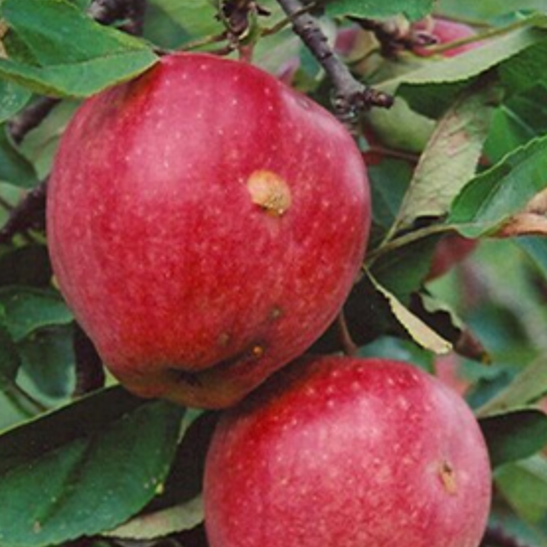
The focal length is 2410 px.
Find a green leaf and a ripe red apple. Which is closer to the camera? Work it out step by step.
Green leaf: at (68, 468), depth ≈ 59.4 cm
Ripe red apple: at (206, 228), depth ≈ 53.8 cm
Depths: 53.8 < 59.4
Closer: ripe red apple
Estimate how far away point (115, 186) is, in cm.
53.9
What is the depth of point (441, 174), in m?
0.577
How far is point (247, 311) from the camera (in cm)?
54.7
